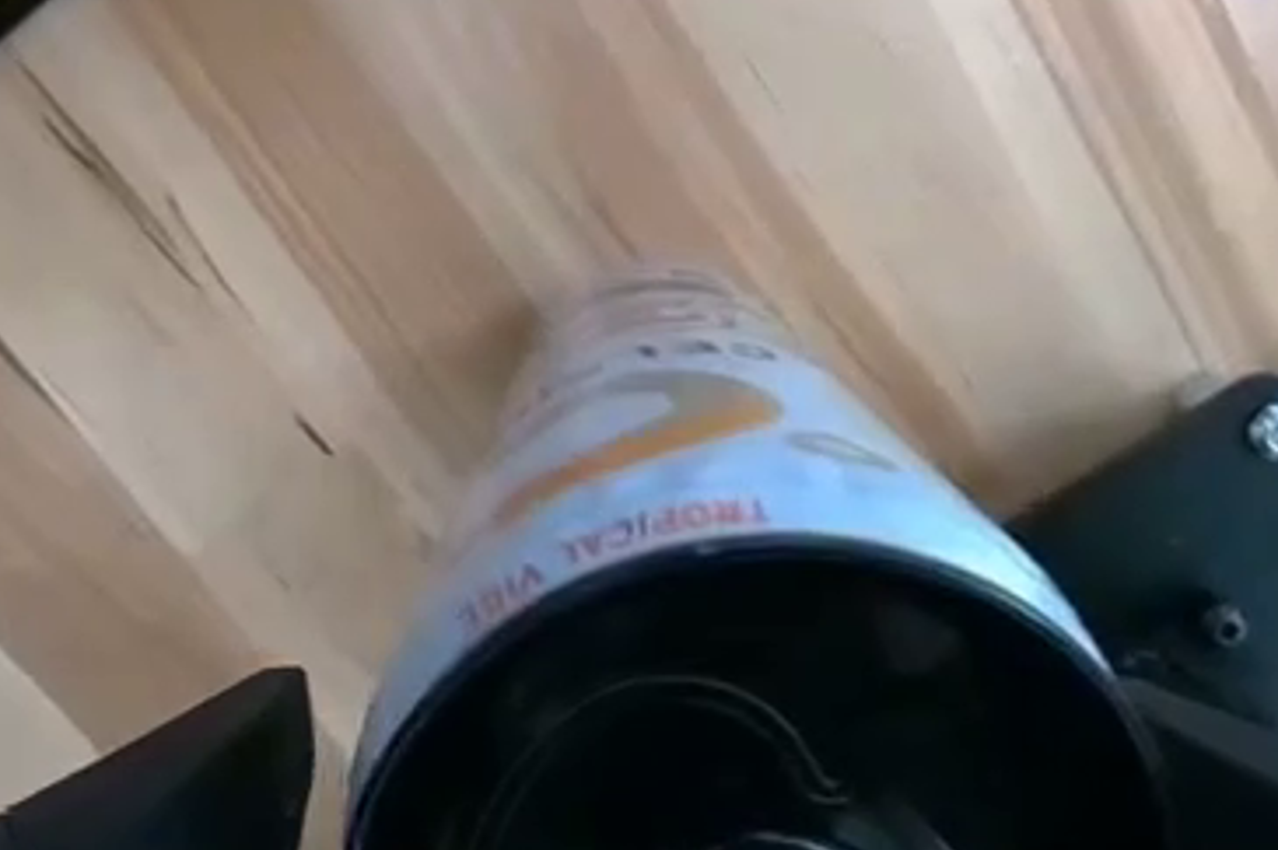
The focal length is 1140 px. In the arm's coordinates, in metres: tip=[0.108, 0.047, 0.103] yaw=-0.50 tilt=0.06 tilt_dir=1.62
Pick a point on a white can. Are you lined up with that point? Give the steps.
White can: pixel (740, 697)
Where the gripper would land: (725, 715)
Gap right in the image ≈ -0.002 m
Gap up in the image ≈ 0.019 m
Image right, in the arm's axes = (cos(yaw), sin(yaw)) = (cos(-0.50), sin(-0.50)) = (0.878, -0.479)
Image up, in the arm's axes = (-sin(yaw), cos(yaw)) = (0.479, 0.878)
Move = gap right · image right + gap up · image up = -0.002 · (0.878, -0.479) + 0.019 · (0.479, 0.878) = (0.007, 0.018) m
Goal = tip + move = (0.108, 0.047) + (0.007, 0.018) = (0.115, 0.065) m
Length of the move = √(0.007² + 0.018²) = 0.019 m
Lined up (within 0.02 m)? 0.019 < 0.02, so yes
